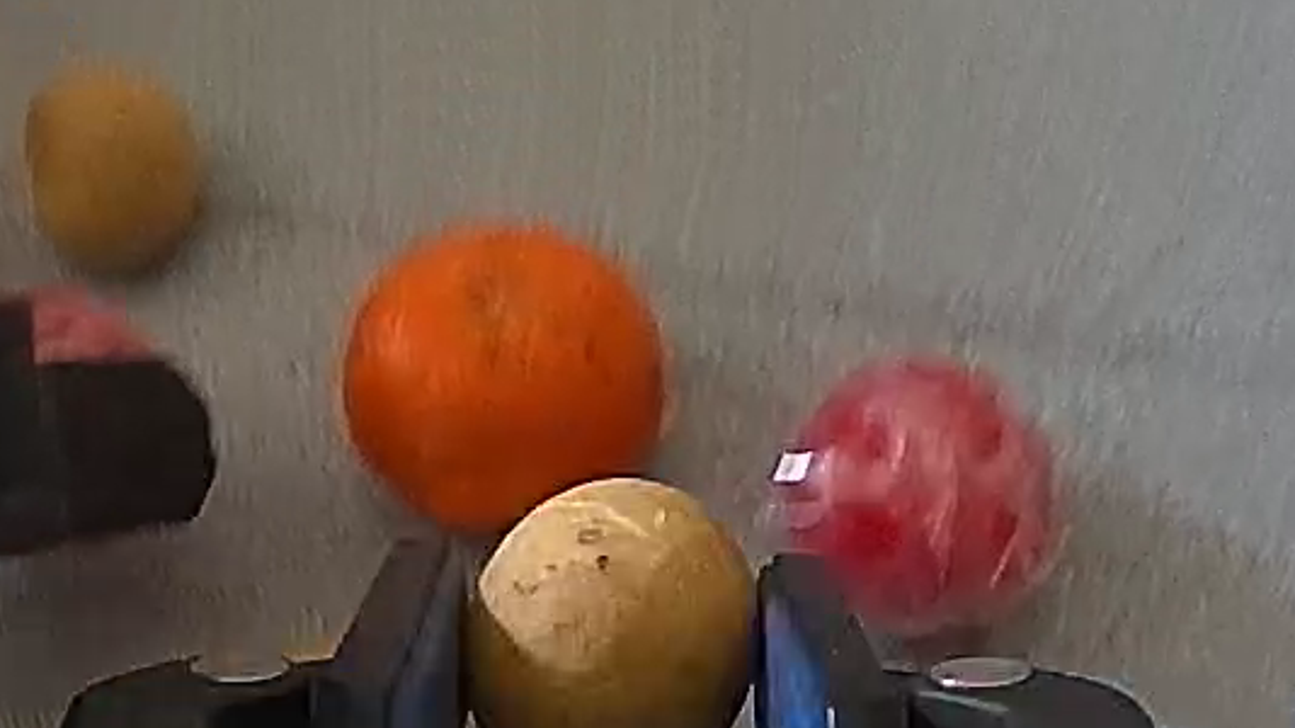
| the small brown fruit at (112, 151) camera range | 25 cm |
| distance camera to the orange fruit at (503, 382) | 21 cm |
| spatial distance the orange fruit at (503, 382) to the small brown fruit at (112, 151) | 8 cm |
